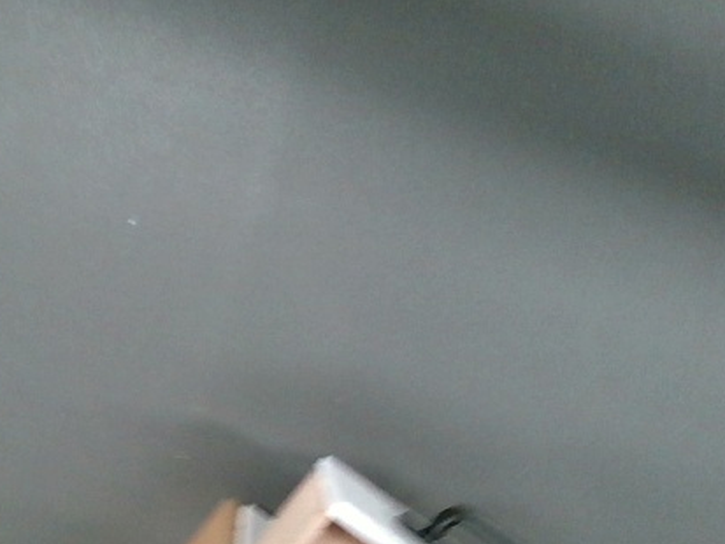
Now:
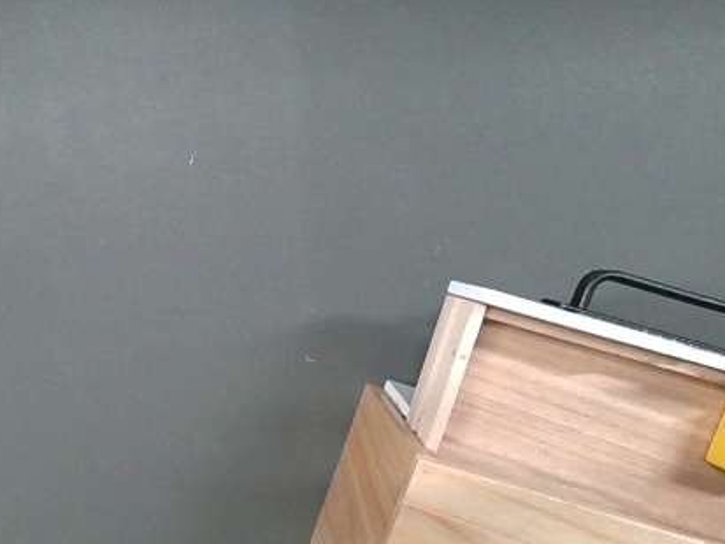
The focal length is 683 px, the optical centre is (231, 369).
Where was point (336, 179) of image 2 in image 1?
[269, 293]
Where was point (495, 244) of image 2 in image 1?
[400, 413]
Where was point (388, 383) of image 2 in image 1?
[249, 508]
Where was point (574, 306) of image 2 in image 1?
[424, 536]
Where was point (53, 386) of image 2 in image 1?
out of view
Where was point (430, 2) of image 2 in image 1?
[422, 159]
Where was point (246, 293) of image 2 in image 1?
[143, 369]
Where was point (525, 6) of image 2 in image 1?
[511, 198]
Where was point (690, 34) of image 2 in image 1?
[653, 287]
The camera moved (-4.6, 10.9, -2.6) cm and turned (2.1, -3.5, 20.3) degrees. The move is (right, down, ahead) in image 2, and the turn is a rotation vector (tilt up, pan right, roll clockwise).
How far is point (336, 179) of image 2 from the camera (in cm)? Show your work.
In image 1: (269, 293)
Lens distortion: small
Corrected for the turn = (269, 293) rotated by (-2.1, 3.5, -20.3) degrees = (286, 302)
Disparity in y = 302 − 179 = 123 px
Pixels from centre = 302 − 369 = -67 px
Depth = (focal length × move down − pixels from centre × move ahead) ÷ disparity = (683 × 10.9 − (-67) × (-2.6)) ÷ 123 = (7444.7 − 174.2) ÷ 123 = 7270.5 ÷ 123 = 59.1 cm
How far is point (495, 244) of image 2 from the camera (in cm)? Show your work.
In image 1: (400, 413)
Lens distortion: small
Corrected for the turn = (400, 413) rotated by (-2.1, 3.5, -20.3) degrees = (454, 369)
Disparity in y = 369 − 244 = 125 px
Pixels from centre = 369 − 369 = 0 px
Depth = (focal length × move down − pixels from centre × move ahead) ÷ disparity = (683 × 10.9 − 0 × (-2.6)) ÷ 125 = (7444.7 − 0) ÷ 125 = 7444.7 ÷ 125 = 59.6 cm
